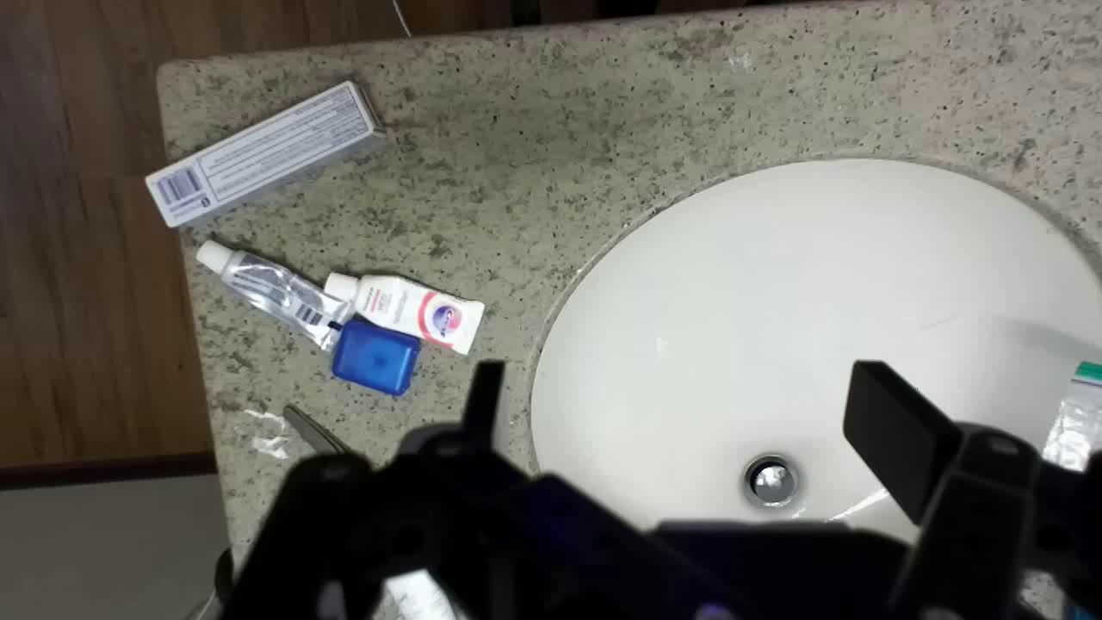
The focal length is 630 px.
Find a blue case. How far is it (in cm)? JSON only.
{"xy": [377, 357], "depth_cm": 41.5}
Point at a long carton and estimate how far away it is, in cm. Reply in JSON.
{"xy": [264, 154], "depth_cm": 38.9}
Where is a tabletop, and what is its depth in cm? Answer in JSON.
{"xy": [516, 164], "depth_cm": 40.9}
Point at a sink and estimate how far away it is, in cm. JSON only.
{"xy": [731, 327], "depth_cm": 43.8}
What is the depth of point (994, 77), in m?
0.40
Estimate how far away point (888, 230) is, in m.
0.42
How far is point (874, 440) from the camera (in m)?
0.15
